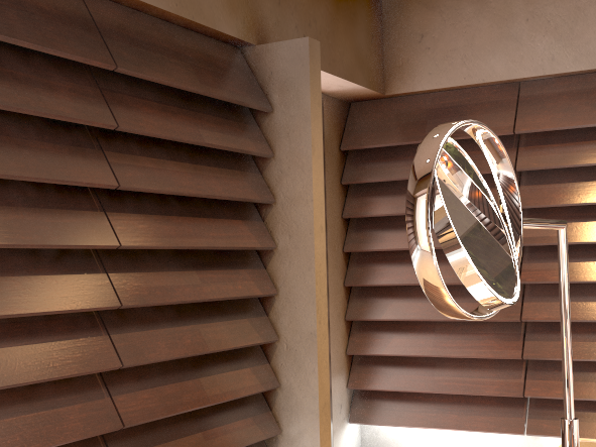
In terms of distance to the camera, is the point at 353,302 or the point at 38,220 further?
the point at 353,302

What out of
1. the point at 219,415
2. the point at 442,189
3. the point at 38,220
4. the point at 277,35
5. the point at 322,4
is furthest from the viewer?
the point at 322,4

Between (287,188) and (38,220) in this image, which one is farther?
(287,188)

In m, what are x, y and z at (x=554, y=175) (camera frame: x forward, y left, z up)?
(4.50, -1.29, 0.24)

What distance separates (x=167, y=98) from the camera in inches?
127

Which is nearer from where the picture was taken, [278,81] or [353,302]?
[278,81]

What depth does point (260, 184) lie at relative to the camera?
12.1 feet

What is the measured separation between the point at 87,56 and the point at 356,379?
276 cm

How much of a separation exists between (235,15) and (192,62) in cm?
41

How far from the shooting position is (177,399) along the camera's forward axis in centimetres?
309

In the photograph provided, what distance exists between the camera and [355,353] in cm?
491

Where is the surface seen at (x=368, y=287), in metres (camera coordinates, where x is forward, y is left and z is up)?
(4.99, -0.39, -0.36)

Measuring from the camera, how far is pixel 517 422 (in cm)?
450

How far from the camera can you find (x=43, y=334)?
2.62 meters

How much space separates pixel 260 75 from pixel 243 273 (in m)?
0.85

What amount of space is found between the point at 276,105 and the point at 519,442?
2246mm

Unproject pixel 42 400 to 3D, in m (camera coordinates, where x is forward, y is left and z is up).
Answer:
(2.60, 0.74, -0.51)

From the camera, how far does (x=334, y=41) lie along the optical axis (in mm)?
4429

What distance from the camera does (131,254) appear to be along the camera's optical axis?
119 inches

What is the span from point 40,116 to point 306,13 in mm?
1905

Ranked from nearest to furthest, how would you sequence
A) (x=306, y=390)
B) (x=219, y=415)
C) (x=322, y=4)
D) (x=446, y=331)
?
(x=219, y=415) → (x=306, y=390) → (x=322, y=4) → (x=446, y=331)

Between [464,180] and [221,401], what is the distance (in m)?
2.57

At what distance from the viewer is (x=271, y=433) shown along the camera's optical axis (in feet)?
11.8
